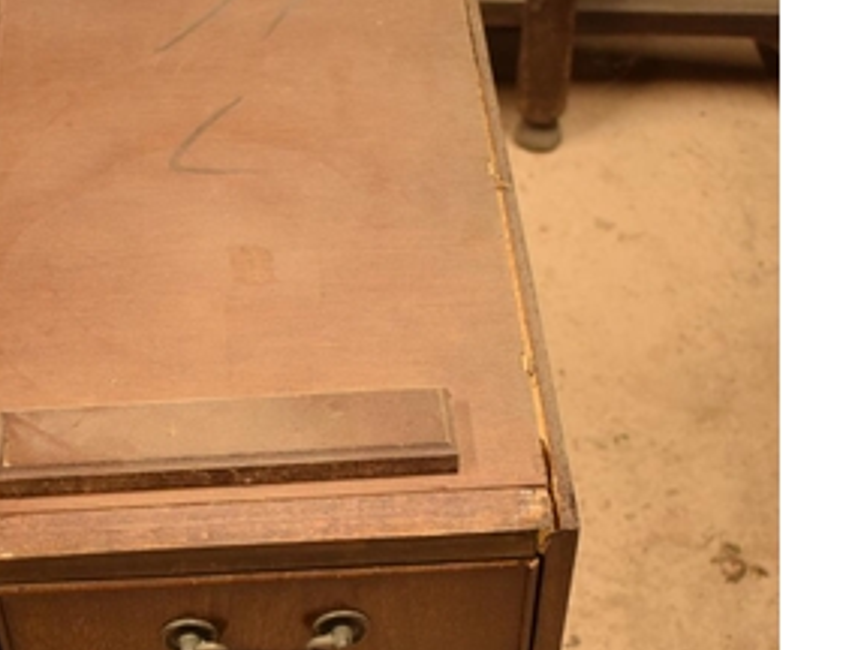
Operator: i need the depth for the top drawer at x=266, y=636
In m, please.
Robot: The camera is 1.40 m from the top drawer at x=266, y=636.
